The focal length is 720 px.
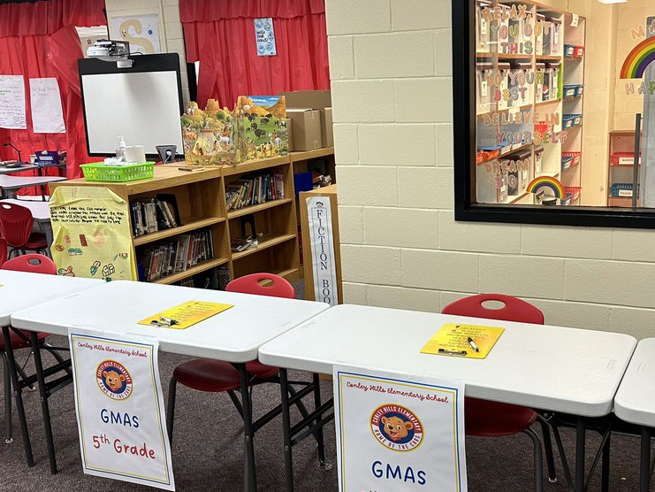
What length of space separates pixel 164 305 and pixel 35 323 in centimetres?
45

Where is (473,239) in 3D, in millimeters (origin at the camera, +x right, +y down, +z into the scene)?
(668, -30, 3235)

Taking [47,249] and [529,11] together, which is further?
[47,249]

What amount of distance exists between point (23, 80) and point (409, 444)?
953cm

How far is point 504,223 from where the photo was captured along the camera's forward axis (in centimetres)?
315

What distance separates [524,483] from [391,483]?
34.2 inches

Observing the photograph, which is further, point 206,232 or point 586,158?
point 206,232

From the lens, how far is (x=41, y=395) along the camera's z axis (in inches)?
116

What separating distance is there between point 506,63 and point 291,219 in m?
2.85

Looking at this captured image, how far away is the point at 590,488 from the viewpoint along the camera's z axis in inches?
106

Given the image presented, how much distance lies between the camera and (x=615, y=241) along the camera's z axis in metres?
2.92

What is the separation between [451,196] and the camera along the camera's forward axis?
3232 mm

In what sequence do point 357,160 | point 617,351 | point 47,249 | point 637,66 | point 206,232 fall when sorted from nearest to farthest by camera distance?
point 617,351
point 637,66
point 357,160
point 206,232
point 47,249

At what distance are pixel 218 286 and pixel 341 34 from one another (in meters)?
2.52

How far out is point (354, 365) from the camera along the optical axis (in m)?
2.09

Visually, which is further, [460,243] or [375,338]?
[460,243]

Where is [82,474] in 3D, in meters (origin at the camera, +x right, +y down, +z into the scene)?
(-0.99, 0.94, 3.05)

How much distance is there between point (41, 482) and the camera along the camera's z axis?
3026 mm

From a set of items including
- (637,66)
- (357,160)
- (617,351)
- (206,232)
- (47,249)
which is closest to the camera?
(617,351)

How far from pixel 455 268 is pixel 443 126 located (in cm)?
66

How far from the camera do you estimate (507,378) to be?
1950mm

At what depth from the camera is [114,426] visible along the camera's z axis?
2.63m

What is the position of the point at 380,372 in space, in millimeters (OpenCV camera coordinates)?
(153, 363, 2044)
